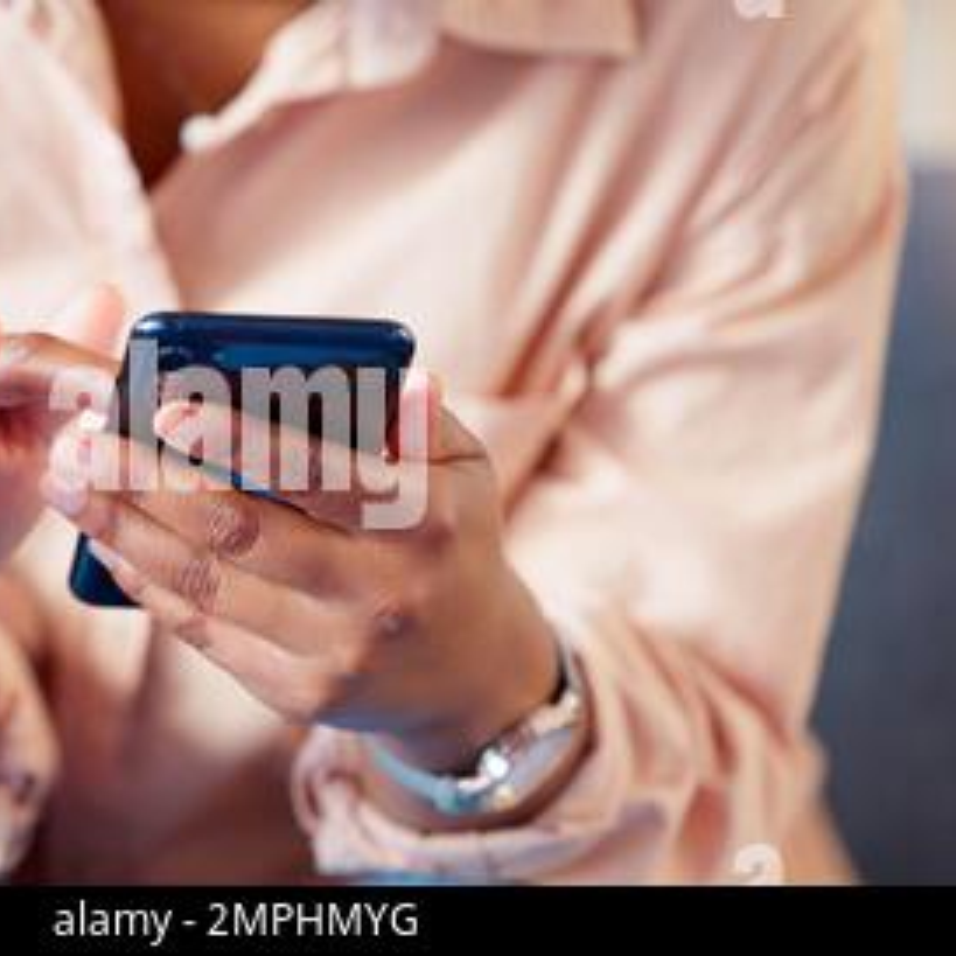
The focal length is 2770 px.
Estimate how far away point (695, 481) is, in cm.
91.1
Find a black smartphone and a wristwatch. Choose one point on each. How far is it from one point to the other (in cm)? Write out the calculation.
Black smartphone: at (253, 386), depth ≈ 69.5 cm
Wristwatch: at (502, 758), depth ≈ 82.8 cm
Gap in the image plane ≈ 13.0 cm
Depth gap = 82.8 - 69.5 = 13.3 cm
Distance = sqrt(gap in the image plane^2 + depth gap^2) = sqrt(13.0^2 + 13.3^2) = 18.6 cm
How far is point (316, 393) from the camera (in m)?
0.700
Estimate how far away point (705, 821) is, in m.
0.912
